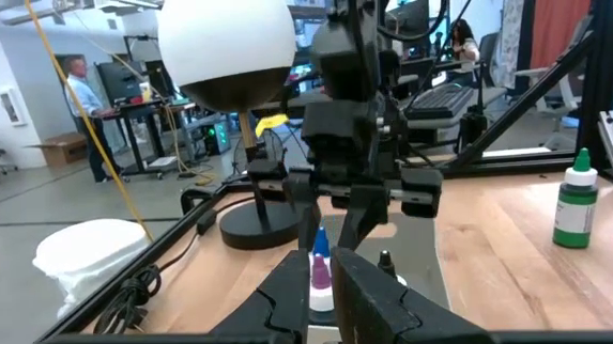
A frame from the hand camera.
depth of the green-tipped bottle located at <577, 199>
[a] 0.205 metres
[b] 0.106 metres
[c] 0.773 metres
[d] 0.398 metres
d
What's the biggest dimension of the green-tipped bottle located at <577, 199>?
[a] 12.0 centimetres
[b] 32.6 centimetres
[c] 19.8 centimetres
a
